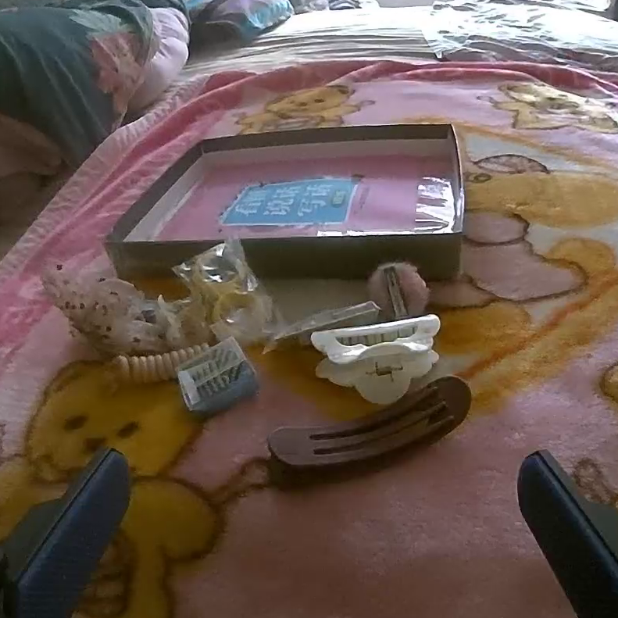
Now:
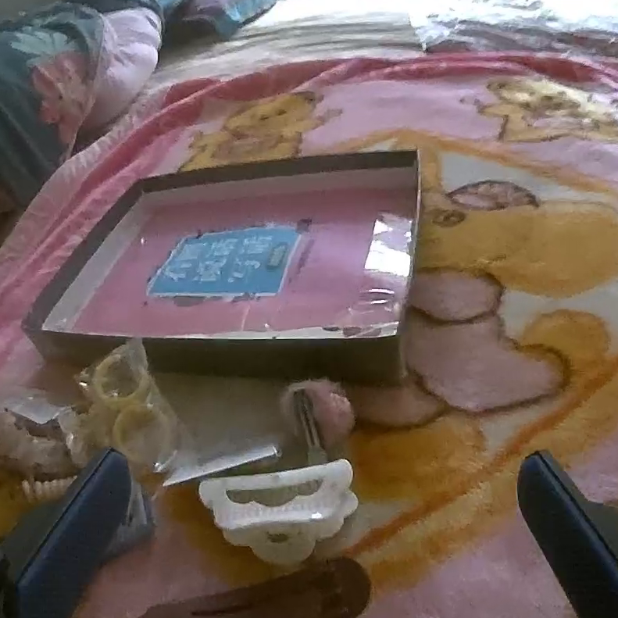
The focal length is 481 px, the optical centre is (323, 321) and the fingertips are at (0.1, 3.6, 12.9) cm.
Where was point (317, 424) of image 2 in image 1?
[403, 295]
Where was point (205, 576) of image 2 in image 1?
[312, 414]
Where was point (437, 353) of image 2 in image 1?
[481, 263]
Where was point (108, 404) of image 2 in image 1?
[210, 287]
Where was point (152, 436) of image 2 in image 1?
[251, 314]
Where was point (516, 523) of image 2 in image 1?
[567, 369]
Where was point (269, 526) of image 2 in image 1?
[379, 356]
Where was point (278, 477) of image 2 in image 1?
[379, 327]
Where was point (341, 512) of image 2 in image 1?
[430, 356]
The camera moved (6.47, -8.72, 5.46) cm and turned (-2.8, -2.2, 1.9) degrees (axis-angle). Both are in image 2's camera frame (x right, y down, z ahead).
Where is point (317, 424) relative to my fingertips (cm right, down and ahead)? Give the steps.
In image 1: (403, 295)
Lens distortion: small
With the camera's turn undone = (403, 295) rotated by (2.8, 2.2, -1.9) degrees = (421, 268)
Disparity in y = 268 - 424 = -156 px
Pixels from centre = 268 - 321 = -53 px
Depth = (focal length * move down - pixels from centre * move ahead) / disparity = (481 * (-8.72) - (-53) * 5.46) / (-156) = (-4194.32 - (-289.38)) / (-156) = -3904.94 / (-156) = 25.0 cm
Right of the camera = (x - centre x) * depth / focal length = (317 - 323) * 25.0 / 481 = -0.3 cm
Down from the camera = (y - centre y) * depth / focal length = (424 - 321) * 25.0 / 481 = 5.4 cm
Offset = (right, down, depth) - fingertips = (-0.3, 5.4, 25.0) - (0.1, 3.6, 12.9) = (-0.4, 1.8, 12.1) cm
Would the fingertips close on that exact spot? no
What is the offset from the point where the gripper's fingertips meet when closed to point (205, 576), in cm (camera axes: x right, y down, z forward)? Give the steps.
In image 1: (312, 414)
Lens distortion: too large to triangulate
Depth by eye ≈ 21.1 cm
Right of the camera ≈ -5.9 cm
Down from the camera ≈ 12.7 cm
Offset = (right, down, depth) - fingertips = (-5.9, 12.7, 21.1) - (0.1, 3.6, 12.9) = (-6.0, 9.1, 8.2) cm
Would the fingertips close on that exact spot? no
